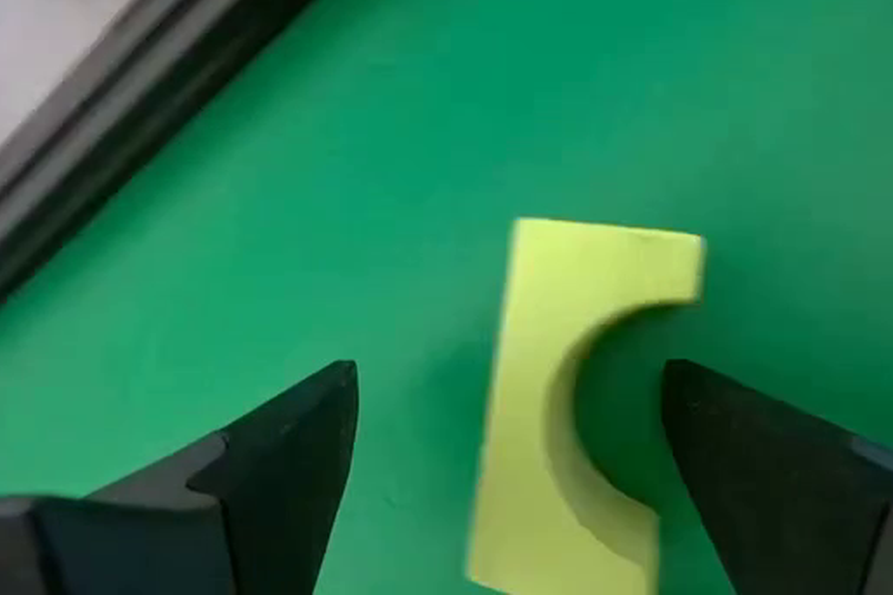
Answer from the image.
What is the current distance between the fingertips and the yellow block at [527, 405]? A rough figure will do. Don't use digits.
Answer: twenty-three millimetres
